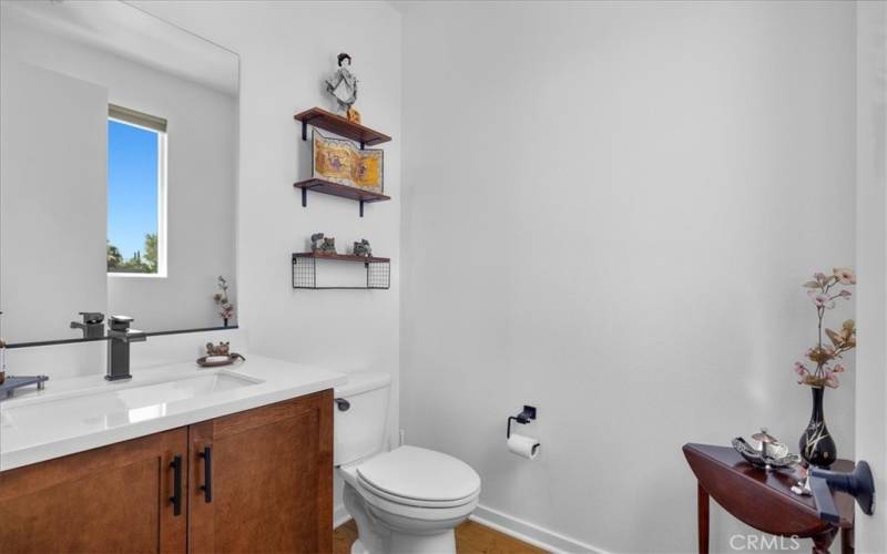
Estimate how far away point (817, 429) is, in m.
1.253
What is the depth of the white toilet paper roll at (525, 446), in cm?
189.4
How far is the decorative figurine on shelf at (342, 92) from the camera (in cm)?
208.2
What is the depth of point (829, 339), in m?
1.303
